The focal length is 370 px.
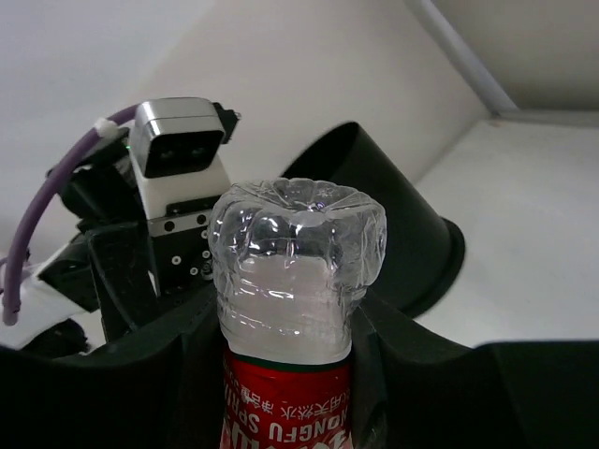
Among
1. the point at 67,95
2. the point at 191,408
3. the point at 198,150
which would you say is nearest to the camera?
the point at 191,408

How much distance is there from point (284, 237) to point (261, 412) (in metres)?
0.044

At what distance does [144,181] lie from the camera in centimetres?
21.1

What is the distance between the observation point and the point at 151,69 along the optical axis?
0.694m

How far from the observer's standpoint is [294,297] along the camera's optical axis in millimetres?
94

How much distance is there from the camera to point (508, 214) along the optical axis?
559 mm

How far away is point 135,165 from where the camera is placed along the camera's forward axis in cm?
21.3

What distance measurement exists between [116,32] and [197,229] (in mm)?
639

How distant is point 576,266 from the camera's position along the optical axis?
43.2cm

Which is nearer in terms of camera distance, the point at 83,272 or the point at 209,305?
the point at 209,305

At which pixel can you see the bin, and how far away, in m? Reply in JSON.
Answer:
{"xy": [398, 220], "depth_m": 0.514}

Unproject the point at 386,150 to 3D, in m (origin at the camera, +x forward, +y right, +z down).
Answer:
(0.797, 0.182, -0.166)

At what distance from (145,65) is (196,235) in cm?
61.1

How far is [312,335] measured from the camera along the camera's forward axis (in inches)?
3.64

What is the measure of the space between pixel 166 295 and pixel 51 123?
668 mm

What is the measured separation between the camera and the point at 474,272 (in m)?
0.534

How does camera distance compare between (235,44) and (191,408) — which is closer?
(191,408)

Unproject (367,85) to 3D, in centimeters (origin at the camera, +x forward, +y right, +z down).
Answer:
(75.4, 13.5, -29.0)
